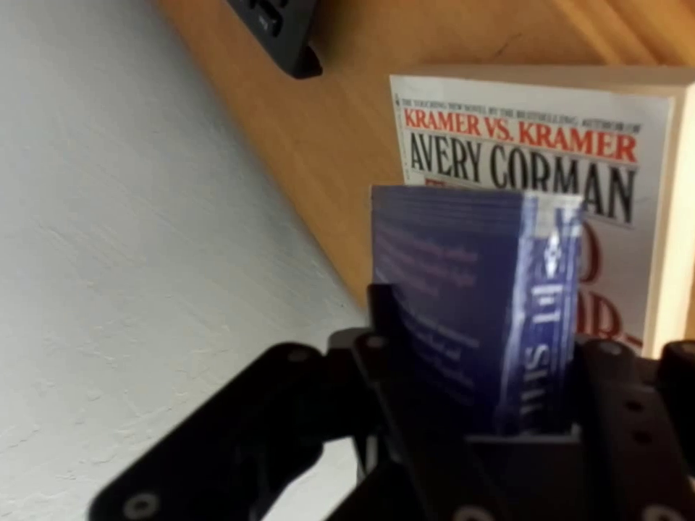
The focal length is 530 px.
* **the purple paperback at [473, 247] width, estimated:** 0.04 m
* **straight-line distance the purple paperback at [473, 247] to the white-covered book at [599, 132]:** 0.06 m
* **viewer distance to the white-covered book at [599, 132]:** 0.14 m
